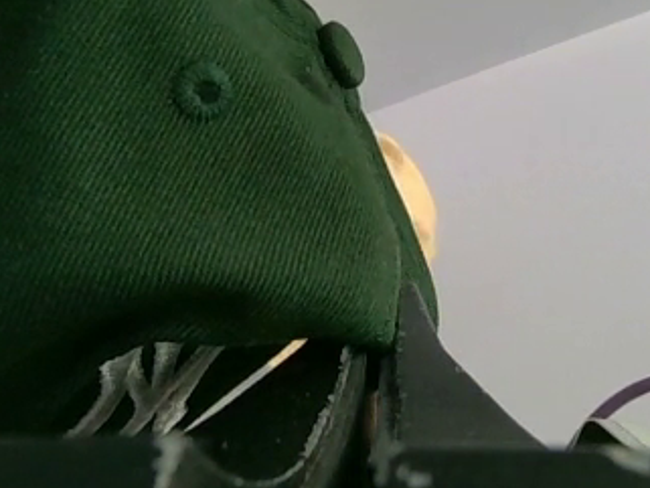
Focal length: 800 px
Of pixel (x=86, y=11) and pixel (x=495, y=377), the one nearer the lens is pixel (x=86, y=11).
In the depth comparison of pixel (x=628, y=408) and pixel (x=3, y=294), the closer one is pixel (x=3, y=294).
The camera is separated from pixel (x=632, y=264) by 0.941 meters.
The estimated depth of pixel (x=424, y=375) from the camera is 0.094 meters.
